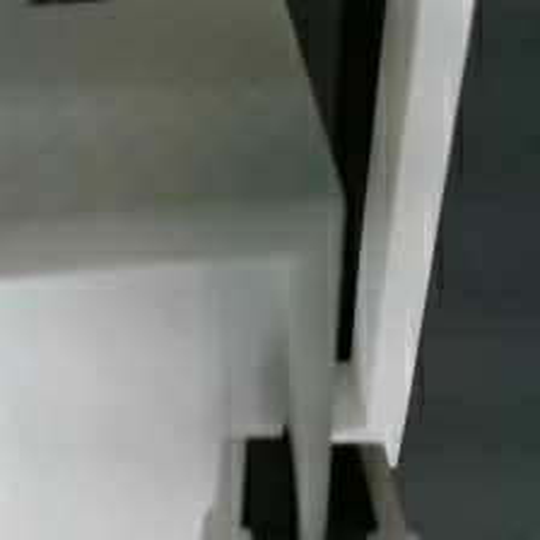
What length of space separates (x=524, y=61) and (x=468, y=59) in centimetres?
2.8

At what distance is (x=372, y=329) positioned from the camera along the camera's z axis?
0.18 meters

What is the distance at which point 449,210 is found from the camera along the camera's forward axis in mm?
196

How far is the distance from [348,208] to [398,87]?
42 millimetres

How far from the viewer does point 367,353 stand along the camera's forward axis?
0.19 metres

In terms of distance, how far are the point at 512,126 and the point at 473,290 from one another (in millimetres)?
54

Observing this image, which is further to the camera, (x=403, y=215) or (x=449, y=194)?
(x=449, y=194)

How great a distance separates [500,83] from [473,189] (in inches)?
1.20

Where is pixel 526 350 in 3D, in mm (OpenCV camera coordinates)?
(153, 29, 232)

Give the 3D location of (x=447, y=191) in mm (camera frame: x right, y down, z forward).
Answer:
(87, -21, 192)

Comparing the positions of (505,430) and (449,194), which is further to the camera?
(505,430)

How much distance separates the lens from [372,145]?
17.8 centimetres

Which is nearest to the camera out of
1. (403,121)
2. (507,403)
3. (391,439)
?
(403,121)

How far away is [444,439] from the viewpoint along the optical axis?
24.7 cm

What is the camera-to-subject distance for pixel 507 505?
0.904ft

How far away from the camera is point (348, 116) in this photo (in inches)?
6.84

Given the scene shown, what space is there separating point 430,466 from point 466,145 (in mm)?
127

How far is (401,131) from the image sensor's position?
0.510ft

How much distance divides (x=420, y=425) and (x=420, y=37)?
5.85 inches

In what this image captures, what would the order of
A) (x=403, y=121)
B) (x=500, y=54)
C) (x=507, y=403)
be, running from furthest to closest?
(x=507, y=403)
(x=500, y=54)
(x=403, y=121)

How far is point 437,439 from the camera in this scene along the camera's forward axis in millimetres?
246

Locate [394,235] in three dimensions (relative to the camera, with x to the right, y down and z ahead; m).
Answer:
(0.052, -0.007, 0.165)

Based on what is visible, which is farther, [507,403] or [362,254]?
[507,403]
